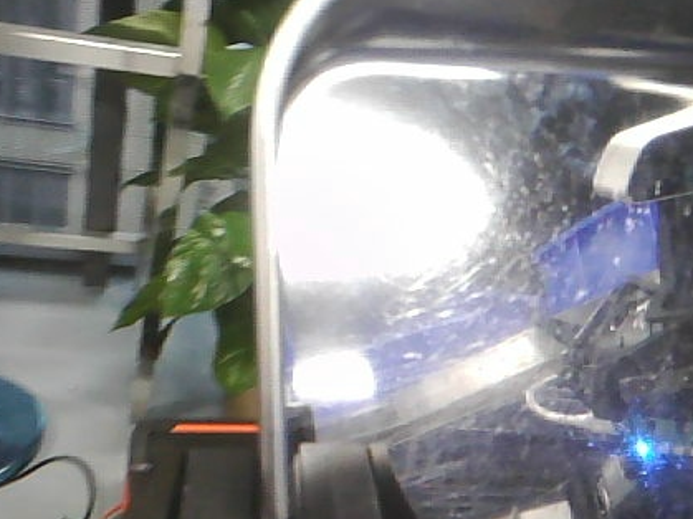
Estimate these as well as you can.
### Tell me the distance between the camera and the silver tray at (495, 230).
Approx. 17.0 cm

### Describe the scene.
A shiny metallic surface with a rounded rim fills the right side, showing bright glare and reflections of something blue and a small blue light. On the left, a leafy green plant grows beside a metal frame. Below it is a dark object with an orange strip, and part of a round teal object shows at the left edge.

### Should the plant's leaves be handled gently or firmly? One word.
Gently

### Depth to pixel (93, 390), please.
Approx. 156.9 cm

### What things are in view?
A shiny metallic surface with a rim, a leafy green plant, a metal frame, a dark object with an orange strip, a black cable and part of a round teal object.

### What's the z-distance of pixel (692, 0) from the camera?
Approx. 18.2 cm

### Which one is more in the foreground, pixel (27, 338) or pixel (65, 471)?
Pixel (65, 471)

